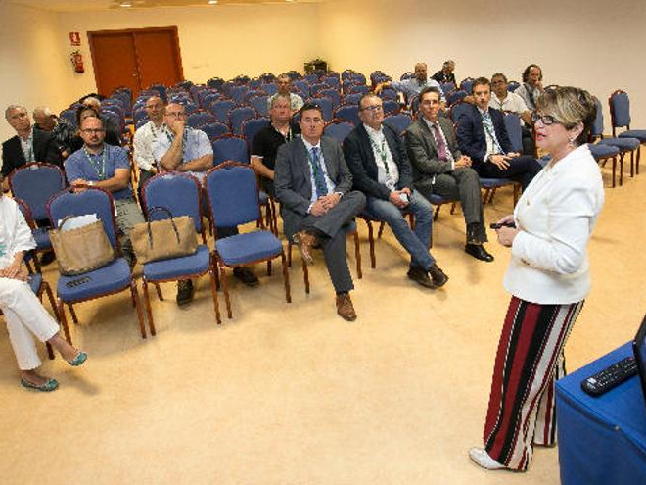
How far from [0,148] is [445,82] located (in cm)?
793

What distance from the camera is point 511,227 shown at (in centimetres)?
206

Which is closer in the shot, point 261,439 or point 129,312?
point 261,439

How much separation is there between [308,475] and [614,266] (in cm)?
301

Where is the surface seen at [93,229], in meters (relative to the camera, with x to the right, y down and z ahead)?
(-1.57, -0.09, 3.39)

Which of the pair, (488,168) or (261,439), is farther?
(488,168)

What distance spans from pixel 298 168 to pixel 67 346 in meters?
2.06

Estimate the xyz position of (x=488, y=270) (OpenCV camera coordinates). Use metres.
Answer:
(1.34, 0.23, 4.16)

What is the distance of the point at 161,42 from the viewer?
15.8m

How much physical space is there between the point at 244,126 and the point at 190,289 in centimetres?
243

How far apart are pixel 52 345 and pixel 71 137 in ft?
9.59

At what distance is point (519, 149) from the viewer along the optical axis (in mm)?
5542

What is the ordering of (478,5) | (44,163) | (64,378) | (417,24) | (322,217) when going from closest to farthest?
(64,378) → (322,217) → (44,163) → (478,5) → (417,24)

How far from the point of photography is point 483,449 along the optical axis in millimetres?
2340

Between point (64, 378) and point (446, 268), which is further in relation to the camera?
point (446, 268)

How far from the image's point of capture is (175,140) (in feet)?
14.9

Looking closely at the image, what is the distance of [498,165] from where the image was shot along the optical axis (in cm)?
469

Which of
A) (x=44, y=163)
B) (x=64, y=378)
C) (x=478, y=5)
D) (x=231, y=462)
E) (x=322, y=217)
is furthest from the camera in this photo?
(x=478, y=5)

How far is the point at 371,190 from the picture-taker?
4108 mm

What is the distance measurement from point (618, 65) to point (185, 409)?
787cm

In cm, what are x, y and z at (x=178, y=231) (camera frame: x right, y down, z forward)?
(-102, -8, 353)

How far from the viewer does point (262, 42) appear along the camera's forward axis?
16910 mm

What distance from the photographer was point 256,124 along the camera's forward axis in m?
5.76
